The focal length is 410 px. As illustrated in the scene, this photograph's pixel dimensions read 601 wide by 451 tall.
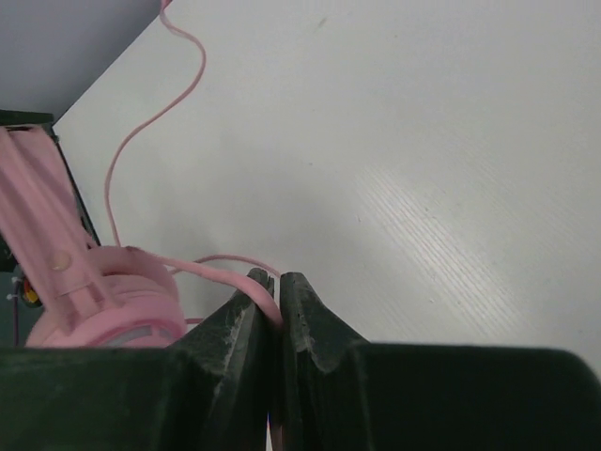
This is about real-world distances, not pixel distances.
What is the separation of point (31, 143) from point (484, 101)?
0.397 m

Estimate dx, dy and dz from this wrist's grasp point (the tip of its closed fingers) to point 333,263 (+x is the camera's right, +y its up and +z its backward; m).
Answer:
(0.043, -0.022, -0.281)

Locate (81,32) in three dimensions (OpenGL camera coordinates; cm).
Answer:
(-36.4, 32.0, -64.9)

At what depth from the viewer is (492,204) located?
1.262ft

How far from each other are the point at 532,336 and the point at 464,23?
0.325 meters

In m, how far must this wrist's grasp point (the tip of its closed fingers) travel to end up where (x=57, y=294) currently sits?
0.158

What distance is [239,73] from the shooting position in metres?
0.548

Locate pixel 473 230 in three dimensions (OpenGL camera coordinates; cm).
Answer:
(16.2, -0.5, -38.5)

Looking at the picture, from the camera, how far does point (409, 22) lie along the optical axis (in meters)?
0.466

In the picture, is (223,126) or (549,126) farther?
(223,126)

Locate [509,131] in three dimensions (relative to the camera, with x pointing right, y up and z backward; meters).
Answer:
(0.201, 0.091, -0.395)

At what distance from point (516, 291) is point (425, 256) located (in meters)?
0.082

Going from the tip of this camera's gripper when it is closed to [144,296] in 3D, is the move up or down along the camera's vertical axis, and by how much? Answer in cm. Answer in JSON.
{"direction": "down", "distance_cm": 3.1}

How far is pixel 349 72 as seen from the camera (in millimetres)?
480

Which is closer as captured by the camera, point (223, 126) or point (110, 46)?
point (223, 126)

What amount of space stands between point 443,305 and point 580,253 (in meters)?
0.120

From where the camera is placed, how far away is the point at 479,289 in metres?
0.371

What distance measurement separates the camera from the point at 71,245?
23.7 centimetres

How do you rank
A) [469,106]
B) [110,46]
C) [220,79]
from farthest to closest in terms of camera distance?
1. [110,46]
2. [220,79]
3. [469,106]

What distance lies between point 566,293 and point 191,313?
384mm

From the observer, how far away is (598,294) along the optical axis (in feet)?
1.103

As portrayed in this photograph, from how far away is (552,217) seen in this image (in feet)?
1.190

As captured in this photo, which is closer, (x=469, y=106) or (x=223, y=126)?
(x=469, y=106)

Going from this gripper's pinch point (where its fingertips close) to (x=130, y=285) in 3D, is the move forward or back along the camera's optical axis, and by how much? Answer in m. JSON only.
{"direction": "forward", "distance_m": 0.135}

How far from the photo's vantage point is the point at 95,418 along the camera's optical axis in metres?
0.030

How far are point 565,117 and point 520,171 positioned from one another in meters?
0.063

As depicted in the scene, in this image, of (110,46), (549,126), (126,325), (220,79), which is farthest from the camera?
(110,46)
